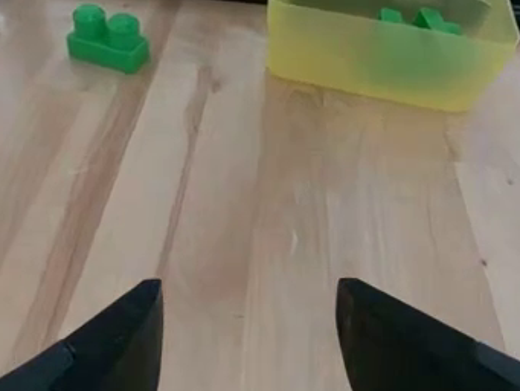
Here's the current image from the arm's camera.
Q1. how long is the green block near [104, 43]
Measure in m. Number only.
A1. 0.064

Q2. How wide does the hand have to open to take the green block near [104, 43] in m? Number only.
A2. 0.041

